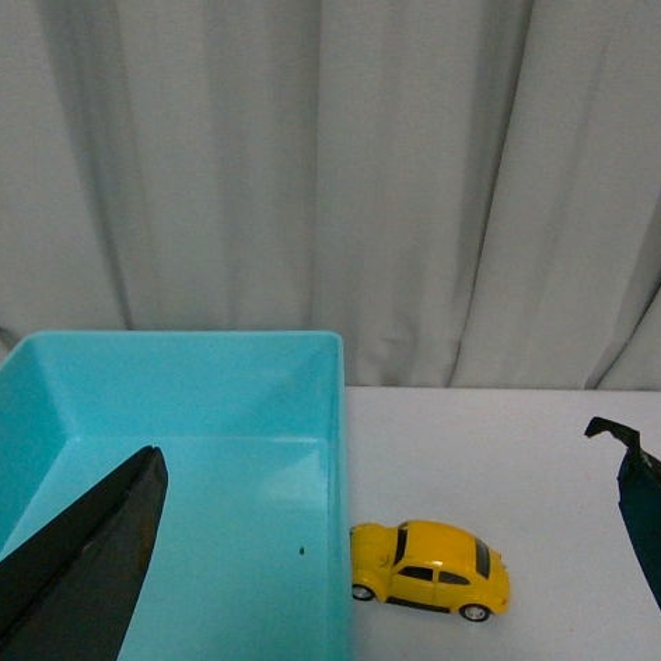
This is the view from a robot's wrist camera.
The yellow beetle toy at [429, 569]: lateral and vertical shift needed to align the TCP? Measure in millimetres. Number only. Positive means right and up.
[51, -219]
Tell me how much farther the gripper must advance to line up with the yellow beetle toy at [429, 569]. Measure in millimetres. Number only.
140
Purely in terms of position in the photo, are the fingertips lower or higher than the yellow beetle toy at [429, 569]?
higher
